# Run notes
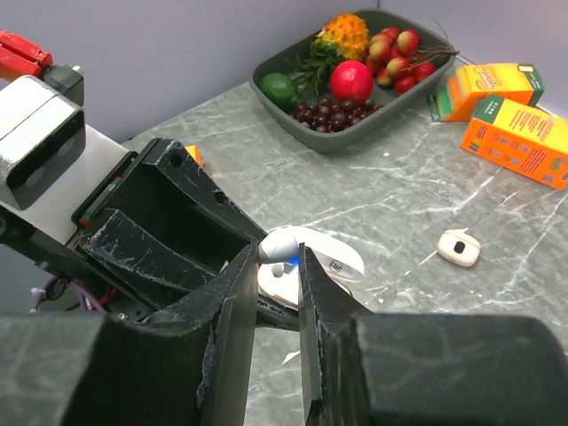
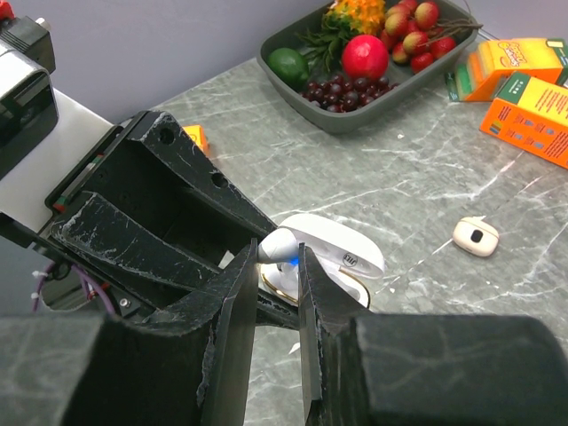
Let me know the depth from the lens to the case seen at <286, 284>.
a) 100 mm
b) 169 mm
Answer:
b) 169 mm
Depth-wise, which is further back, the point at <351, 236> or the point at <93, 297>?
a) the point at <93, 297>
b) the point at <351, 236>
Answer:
a) the point at <93, 297>
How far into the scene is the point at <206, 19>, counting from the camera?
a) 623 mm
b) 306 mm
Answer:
a) 623 mm
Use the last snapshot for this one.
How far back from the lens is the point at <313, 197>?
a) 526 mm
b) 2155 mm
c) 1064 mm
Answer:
a) 526 mm
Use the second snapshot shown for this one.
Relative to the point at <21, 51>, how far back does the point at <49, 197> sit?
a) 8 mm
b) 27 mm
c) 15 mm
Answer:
b) 27 mm
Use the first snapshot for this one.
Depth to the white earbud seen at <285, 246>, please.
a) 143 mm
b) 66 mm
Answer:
a) 143 mm
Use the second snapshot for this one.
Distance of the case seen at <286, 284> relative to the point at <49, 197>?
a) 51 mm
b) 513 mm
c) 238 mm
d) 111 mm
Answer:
d) 111 mm
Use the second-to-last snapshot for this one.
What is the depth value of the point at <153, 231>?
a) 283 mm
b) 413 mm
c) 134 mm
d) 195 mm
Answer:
d) 195 mm
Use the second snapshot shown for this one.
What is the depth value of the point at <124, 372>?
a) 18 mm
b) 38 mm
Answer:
b) 38 mm
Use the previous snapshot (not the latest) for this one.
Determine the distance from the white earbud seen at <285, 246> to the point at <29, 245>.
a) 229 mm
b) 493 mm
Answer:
a) 229 mm
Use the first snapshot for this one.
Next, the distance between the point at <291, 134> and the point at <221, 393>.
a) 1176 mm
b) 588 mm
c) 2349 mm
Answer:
b) 588 mm
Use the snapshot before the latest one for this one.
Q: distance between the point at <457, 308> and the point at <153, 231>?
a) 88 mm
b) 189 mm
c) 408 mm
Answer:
c) 408 mm
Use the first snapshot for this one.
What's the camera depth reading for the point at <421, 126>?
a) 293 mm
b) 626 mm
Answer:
b) 626 mm
